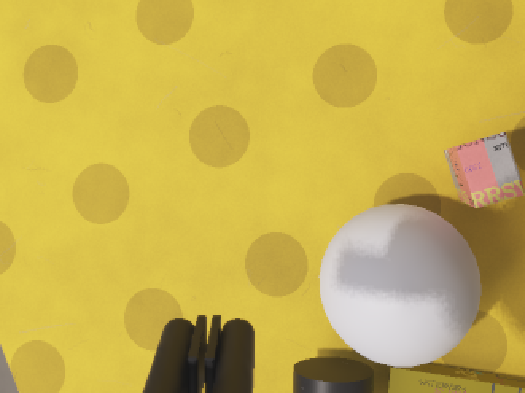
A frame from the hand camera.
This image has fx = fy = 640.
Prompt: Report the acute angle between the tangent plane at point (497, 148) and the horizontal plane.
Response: ~0 degrees.

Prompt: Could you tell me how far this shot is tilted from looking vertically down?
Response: ~12 degrees.

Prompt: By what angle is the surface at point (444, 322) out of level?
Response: ~36 degrees.

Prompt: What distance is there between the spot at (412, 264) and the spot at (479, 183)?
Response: ~3.4 centimeters.

